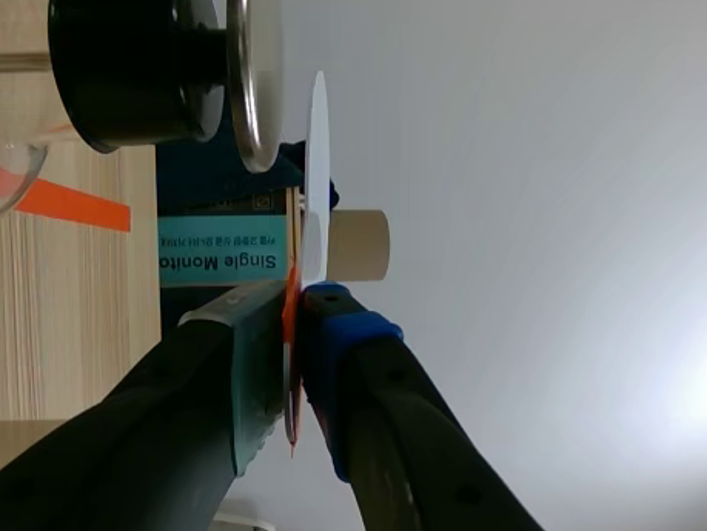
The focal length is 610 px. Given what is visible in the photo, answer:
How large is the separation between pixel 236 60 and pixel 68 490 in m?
0.078

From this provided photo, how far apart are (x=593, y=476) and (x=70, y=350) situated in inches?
72.67

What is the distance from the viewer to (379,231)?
643 mm

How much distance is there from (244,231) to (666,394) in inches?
53.87

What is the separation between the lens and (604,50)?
962 mm

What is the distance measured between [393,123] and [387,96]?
0.052 meters

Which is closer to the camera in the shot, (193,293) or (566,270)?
(193,293)

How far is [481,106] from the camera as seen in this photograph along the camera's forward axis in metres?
1.023

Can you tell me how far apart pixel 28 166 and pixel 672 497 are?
2246 mm

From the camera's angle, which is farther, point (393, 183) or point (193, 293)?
point (393, 183)

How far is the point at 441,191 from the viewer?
113.1 cm

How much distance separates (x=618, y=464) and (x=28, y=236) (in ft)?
6.129

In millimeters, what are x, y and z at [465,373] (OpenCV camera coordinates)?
(279, 269, 1494)

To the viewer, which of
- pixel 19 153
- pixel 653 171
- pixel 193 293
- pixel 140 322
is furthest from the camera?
pixel 653 171

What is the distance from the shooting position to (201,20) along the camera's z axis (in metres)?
0.125

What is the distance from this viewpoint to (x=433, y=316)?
4.448ft

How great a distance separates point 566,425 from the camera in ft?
5.397

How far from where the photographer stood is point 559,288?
4.225ft

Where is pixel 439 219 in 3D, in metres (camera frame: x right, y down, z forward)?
(0.166, -0.089, 1.172)

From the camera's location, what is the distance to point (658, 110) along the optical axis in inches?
40.28

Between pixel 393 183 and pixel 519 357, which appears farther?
pixel 519 357

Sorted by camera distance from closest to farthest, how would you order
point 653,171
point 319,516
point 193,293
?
1. point 193,293
2. point 653,171
3. point 319,516

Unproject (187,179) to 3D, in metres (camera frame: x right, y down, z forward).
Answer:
(-0.152, -0.078, 0.552)
